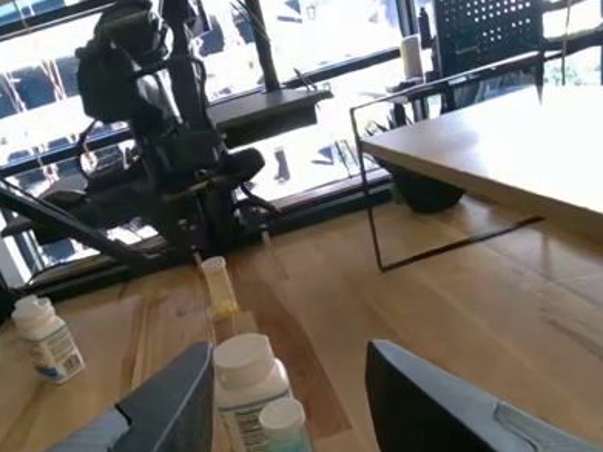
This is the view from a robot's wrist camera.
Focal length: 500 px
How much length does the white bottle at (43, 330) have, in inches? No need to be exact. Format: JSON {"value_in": 4}
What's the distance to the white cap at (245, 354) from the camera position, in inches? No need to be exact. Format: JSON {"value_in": 13}
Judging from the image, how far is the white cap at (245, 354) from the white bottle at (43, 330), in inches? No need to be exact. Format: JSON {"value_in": 11}
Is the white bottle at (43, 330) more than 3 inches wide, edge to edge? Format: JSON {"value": false}
